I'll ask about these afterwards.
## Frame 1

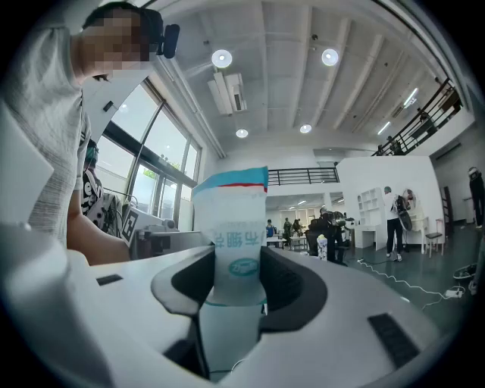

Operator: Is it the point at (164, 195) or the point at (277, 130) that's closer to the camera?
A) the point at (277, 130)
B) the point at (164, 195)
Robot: B)
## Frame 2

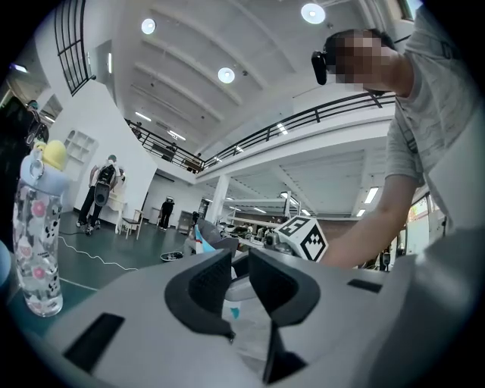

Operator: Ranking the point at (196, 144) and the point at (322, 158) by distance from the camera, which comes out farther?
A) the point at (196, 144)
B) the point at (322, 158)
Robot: A)
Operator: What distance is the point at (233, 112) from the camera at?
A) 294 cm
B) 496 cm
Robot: B)
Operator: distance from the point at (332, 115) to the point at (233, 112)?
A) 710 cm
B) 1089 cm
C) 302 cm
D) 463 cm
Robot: D)
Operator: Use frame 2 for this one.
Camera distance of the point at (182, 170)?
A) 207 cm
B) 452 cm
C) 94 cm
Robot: B)
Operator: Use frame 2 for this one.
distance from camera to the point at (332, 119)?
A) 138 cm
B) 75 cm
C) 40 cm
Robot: A)
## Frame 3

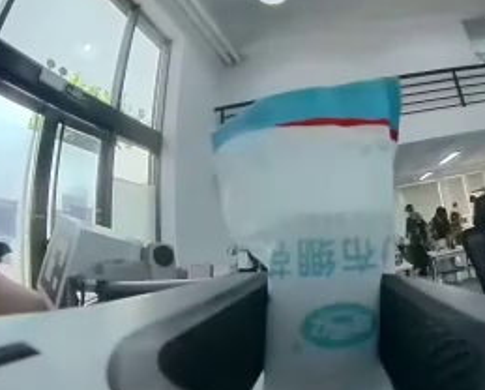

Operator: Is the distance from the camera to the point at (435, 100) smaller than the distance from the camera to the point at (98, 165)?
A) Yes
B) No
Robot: B)
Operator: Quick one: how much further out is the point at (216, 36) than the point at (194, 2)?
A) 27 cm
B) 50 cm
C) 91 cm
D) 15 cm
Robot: C)
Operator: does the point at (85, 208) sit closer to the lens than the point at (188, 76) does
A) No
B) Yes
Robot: B)
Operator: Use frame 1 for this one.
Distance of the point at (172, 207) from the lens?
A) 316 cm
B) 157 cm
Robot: A)
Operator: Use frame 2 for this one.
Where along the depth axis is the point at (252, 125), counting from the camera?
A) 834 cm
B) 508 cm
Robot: B)
